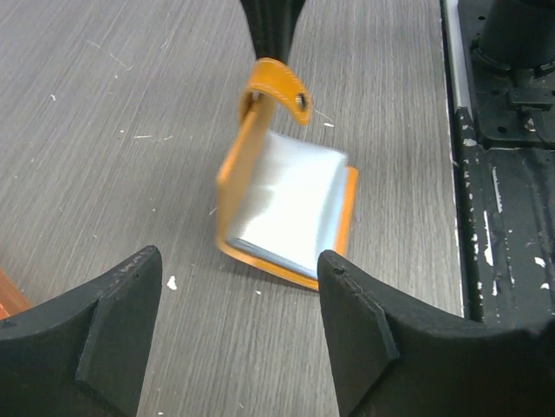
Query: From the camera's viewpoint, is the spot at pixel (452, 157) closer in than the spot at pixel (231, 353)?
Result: no
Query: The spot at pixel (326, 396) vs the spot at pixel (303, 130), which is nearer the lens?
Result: the spot at pixel (326, 396)
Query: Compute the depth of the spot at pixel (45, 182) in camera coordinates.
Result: 12.8 inches
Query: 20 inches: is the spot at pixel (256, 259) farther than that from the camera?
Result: no
